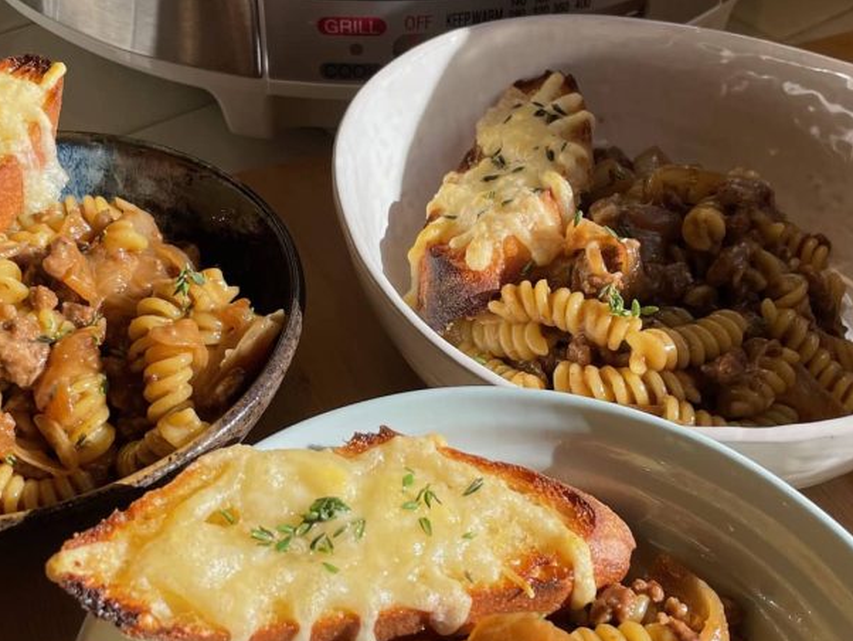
The z-distance from the camera to the white ceramic bowl located at (730, 115) is 453 millimetres.
Taking depth into account, the cheese toast slice located at (339, 552) and the white ceramic bowl located at (730, 115) are 240 millimetres apart.
When the spot at (336, 565) and the spot at (495, 90) are compared by camera distance, the farther is the spot at (495, 90).
The spot at (495, 90) lies at a distance from the spot at (336, 565) of about 227 millimetres.
The distance from the camera to the spot at (400, 597) is 290 millimetres.
When the cheese toast slice located at (339, 552) and the spot at (666, 97) are compared by distance to the camera, the closer is the cheese toast slice located at (339, 552).
The estimated distance from the spot at (666, 97) to the spot at (400, 597) is 241 millimetres.
